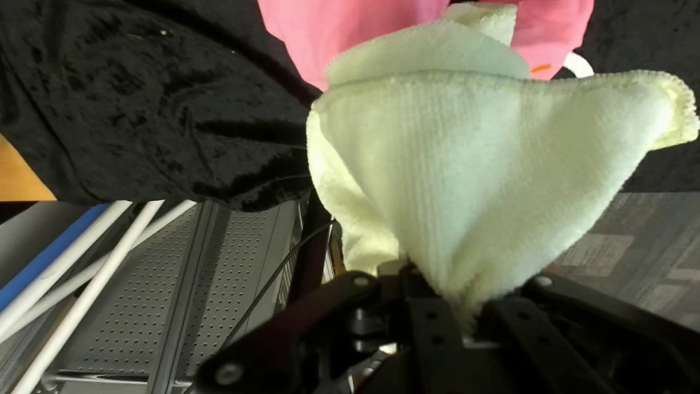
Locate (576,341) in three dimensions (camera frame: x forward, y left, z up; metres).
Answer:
(0.110, -0.061, -0.039)

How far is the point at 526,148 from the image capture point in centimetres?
13.0

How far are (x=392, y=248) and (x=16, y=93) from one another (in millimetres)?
502

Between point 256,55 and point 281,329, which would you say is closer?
point 281,329

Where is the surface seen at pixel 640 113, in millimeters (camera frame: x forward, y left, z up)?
(122, -88, 26)

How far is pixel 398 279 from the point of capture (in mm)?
126

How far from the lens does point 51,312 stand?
1103 millimetres

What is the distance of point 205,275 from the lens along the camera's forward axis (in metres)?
1.168

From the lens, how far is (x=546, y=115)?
0.132 metres

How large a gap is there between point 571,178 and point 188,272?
104.8cm

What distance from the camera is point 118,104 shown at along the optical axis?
1.469 ft

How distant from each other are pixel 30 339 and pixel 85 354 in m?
0.215

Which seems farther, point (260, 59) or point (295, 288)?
point (260, 59)

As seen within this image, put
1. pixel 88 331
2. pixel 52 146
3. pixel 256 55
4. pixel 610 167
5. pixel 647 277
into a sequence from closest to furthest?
1. pixel 610 167
2. pixel 256 55
3. pixel 52 146
4. pixel 88 331
5. pixel 647 277

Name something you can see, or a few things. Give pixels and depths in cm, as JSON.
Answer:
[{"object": "pale green cloth", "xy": [470, 164], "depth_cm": 12.7}]

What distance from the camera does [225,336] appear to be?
102.0 centimetres

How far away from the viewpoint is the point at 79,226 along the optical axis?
1204mm

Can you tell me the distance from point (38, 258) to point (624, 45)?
55.49 inches
